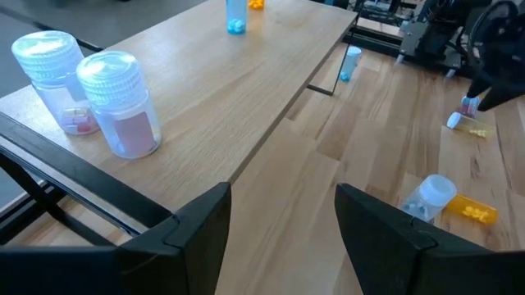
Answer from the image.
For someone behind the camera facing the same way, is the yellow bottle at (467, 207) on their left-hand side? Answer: no
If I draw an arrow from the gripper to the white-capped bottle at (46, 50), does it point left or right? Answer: left
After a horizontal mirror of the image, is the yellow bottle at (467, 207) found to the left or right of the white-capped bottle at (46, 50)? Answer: left
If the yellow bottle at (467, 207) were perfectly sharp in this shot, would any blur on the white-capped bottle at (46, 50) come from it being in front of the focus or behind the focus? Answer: in front of the focus
